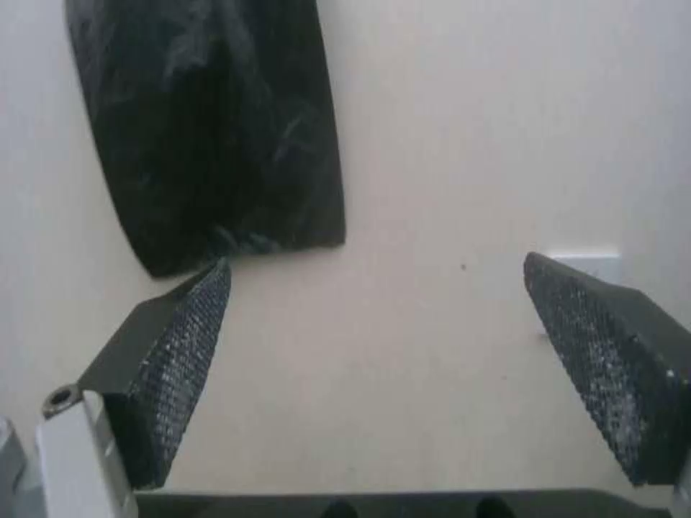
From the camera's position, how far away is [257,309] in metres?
0.525

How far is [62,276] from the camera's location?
489mm

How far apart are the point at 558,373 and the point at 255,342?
1.476 ft

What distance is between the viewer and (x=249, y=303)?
0.523 metres

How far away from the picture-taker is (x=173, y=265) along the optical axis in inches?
19.15

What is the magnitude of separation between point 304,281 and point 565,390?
1.306 ft

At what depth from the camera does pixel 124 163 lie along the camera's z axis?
17.13 inches

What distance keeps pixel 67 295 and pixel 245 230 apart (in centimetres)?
27.0

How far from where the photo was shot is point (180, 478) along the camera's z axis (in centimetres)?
64.1

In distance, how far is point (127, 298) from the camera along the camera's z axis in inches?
19.90

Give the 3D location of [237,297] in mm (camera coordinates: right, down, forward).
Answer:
(-162, 43, 522)

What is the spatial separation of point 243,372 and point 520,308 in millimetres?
416

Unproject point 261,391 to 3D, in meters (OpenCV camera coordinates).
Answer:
(-0.135, 0.158, 0.557)

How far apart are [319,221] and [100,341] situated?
0.363m

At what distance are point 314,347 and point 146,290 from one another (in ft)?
0.820

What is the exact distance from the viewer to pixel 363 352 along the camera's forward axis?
52.9 centimetres

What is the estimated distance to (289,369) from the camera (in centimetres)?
54.6

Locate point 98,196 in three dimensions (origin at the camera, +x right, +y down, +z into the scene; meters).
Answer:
(-0.317, -0.060, 0.446)
